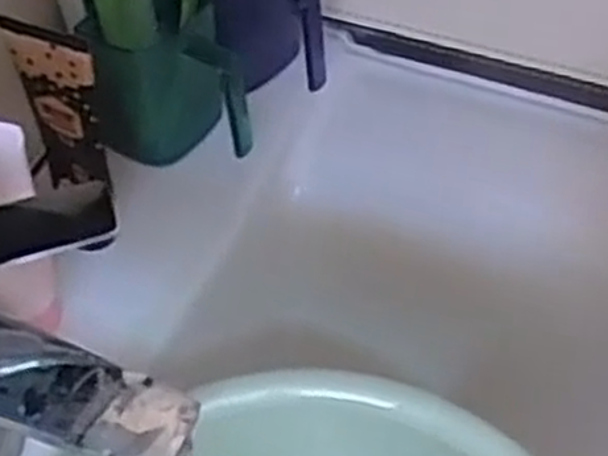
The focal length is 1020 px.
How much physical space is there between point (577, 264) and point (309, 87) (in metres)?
0.20

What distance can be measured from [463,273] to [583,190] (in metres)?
0.10

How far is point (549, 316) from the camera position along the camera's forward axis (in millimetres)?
624

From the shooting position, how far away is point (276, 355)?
2.019ft

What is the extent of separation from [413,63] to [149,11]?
0.18 metres

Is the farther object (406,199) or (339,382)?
(406,199)

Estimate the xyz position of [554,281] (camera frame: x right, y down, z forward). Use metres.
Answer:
(0.156, 0.033, 0.628)

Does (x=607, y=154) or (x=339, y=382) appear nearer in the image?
(x=339, y=382)

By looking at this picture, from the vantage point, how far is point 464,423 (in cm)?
46.1

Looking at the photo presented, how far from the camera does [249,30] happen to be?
0.63m

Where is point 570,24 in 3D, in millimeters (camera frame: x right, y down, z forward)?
(165, -126, 620)

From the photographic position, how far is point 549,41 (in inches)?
24.98

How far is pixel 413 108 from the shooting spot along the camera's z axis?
0.67 meters

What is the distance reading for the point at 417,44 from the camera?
67.4 centimetres

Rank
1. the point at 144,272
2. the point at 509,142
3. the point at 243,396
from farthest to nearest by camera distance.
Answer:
the point at 509,142
the point at 144,272
the point at 243,396

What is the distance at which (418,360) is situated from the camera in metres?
0.63

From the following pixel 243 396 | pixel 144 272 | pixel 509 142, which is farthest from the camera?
pixel 509 142

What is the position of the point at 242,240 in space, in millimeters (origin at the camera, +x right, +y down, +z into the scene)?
(-37, 8, 617)

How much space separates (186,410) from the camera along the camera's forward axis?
0.41 meters

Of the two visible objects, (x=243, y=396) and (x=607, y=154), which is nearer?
(x=243, y=396)

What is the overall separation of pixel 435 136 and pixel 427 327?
4.92 inches

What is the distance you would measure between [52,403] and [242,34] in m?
0.30

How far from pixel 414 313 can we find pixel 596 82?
18.8 cm
